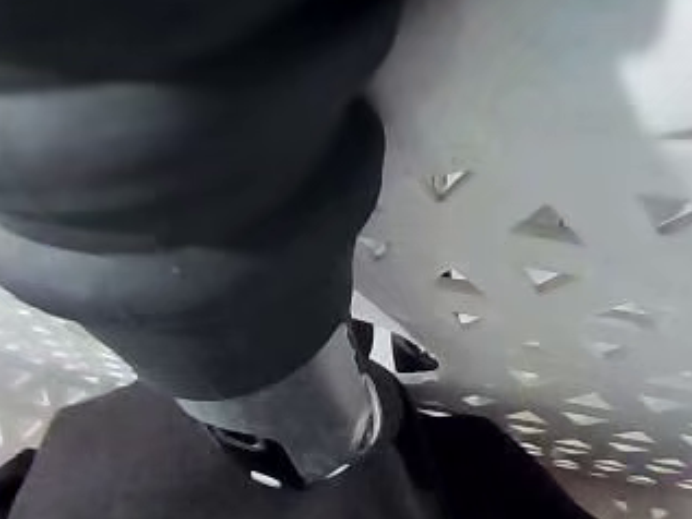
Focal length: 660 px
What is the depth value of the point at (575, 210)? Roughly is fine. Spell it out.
eight centimetres
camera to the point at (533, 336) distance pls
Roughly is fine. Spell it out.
eleven centimetres
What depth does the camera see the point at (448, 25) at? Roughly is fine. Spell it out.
six centimetres
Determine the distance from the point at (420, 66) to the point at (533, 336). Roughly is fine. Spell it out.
six centimetres
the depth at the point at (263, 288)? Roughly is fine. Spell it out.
seven centimetres
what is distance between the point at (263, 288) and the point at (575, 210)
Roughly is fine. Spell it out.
four centimetres
